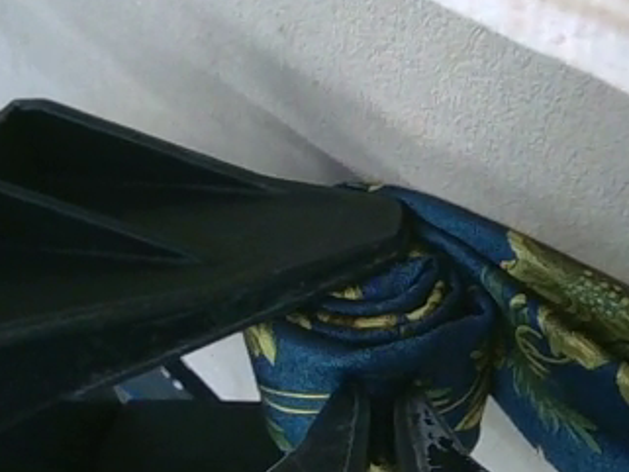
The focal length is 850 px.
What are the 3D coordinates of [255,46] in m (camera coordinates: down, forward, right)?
(-0.041, 0.182, -0.012)

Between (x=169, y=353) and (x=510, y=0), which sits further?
(x=169, y=353)

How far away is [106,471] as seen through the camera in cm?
20.7

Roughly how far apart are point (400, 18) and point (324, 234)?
0.040 meters

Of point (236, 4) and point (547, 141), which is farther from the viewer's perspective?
point (236, 4)

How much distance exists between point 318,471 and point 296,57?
0.096m

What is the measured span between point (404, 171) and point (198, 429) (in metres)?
0.087

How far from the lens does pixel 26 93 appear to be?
341 millimetres

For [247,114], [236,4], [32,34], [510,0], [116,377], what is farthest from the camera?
[32,34]

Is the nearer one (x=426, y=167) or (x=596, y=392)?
(x=596, y=392)

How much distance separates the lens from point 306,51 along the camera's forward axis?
167mm

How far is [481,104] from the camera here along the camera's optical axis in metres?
0.135

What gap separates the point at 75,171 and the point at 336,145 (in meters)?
0.052

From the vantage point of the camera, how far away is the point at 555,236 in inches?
5.41

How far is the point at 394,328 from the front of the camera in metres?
0.150

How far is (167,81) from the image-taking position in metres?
0.228

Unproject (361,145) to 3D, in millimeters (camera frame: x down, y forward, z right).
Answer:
(-18, 169, 10)

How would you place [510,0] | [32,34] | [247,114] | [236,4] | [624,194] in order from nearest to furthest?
[510,0] → [624,194] → [236,4] → [247,114] → [32,34]

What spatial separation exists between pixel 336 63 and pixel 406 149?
0.071 ft

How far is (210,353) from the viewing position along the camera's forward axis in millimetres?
319

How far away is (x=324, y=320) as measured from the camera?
0.504 ft

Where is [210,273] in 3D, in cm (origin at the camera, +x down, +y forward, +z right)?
(0.6, 14.6, -1.7)

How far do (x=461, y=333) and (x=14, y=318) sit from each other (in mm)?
75
